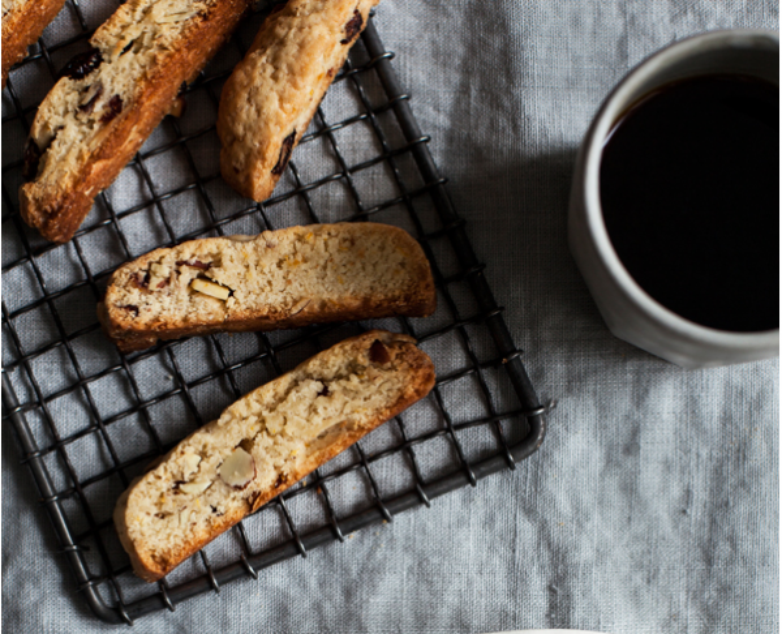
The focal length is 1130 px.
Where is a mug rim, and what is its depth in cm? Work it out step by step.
Position in the image: (593, 188)
Edge pixels: (656, 52), (669, 329)
Size in pixels = √((669 - 656)² + (329 - 52)²) = 277 px
Actual size ≈ 7.2 cm
Depth = focal length · actual size / size in pixels = 1130 · 7.2 / 277 = 29.4 cm
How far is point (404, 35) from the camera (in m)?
0.380
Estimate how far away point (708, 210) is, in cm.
31.2
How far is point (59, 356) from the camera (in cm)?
37.5
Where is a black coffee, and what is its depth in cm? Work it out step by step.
Position in the image: (699, 198)
Edge pixels: (686, 81), (714, 326)
Size in pixels = √((714 - 686)² + (326 - 81)²) = 247 px
Actual size ≈ 6.8 cm
Depth = focal length · actual size / size in pixels = 1130 · 6.8 / 247 = 31.1 cm
